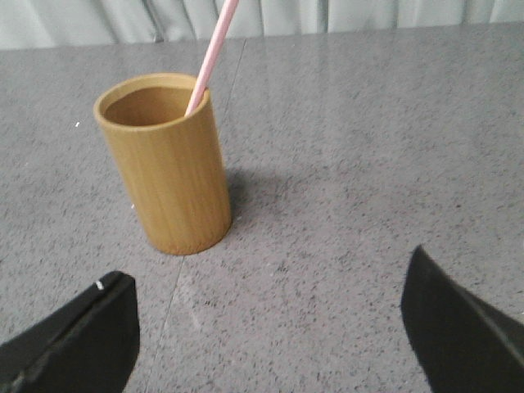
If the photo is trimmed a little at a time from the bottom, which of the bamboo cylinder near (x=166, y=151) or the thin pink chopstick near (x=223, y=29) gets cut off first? the bamboo cylinder
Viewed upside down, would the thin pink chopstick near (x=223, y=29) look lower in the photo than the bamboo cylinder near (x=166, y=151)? yes
